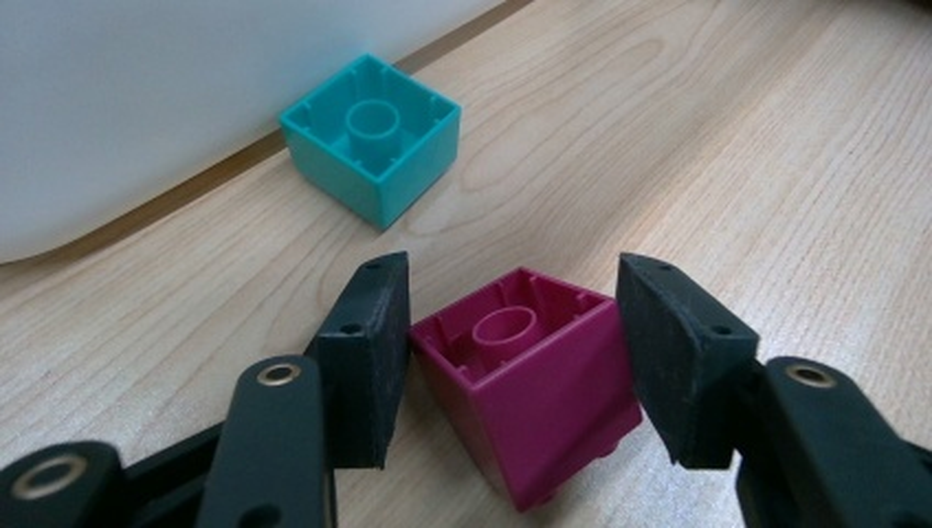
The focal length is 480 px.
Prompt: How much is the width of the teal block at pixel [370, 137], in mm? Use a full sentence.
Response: The teal block at pixel [370, 137] is approximately 36 millimeters in width.

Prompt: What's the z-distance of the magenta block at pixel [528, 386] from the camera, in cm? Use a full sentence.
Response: In this image, the depth of the magenta block at pixel [528, 386] is roughly 7.2 centimeters.

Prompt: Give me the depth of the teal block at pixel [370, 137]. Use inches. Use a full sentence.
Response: The z-distance from the camera to the teal block at pixel [370, 137] is 4.5 inches.

